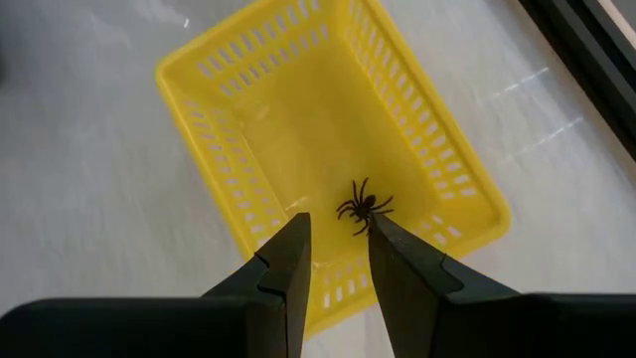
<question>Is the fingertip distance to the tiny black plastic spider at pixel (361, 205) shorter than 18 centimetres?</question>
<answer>yes</answer>
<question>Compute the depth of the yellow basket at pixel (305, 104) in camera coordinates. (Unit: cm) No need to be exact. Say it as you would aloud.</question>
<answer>twenty-one centimetres</answer>
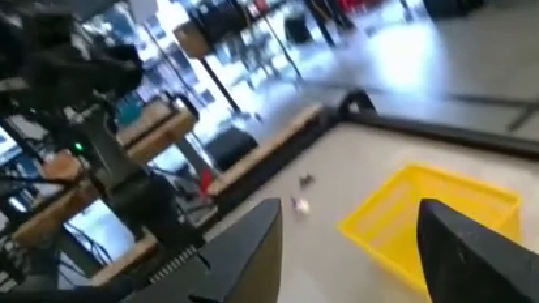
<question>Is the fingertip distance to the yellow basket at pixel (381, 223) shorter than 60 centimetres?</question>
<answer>yes</answer>
